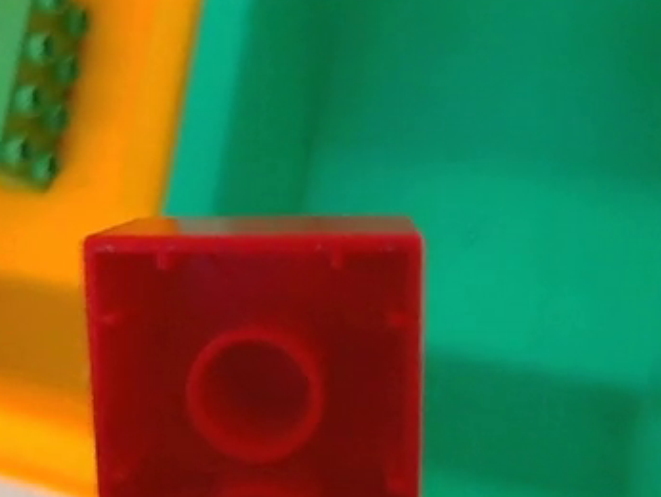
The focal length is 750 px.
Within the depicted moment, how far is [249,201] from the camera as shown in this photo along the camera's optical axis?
168 millimetres

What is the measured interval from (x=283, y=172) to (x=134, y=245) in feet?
0.42

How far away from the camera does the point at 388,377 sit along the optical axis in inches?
2.71

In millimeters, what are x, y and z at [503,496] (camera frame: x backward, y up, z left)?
(-194, -63, -44)

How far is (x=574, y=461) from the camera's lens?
200 millimetres

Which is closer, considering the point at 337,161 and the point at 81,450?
the point at 81,450

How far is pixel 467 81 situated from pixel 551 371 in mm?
83

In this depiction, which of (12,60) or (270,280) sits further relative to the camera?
(12,60)

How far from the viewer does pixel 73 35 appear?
0.23 metres

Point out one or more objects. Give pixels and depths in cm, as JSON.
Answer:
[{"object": "green container", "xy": [511, 98], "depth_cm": 21.6}, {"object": "green lego", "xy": [10, 69], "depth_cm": 20.9}, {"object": "red lego", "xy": [258, 461], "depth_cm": 6.7}]

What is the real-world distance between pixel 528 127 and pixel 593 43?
0.03 metres

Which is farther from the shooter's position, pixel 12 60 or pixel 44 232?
pixel 44 232

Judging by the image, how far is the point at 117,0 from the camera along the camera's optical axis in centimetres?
24.0

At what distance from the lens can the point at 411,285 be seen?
0.07 metres

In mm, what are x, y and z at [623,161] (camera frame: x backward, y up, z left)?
(-208, 23, -77)

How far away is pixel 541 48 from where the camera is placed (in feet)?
0.71

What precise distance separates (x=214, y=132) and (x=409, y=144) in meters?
0.09

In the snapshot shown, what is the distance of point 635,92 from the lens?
210mm
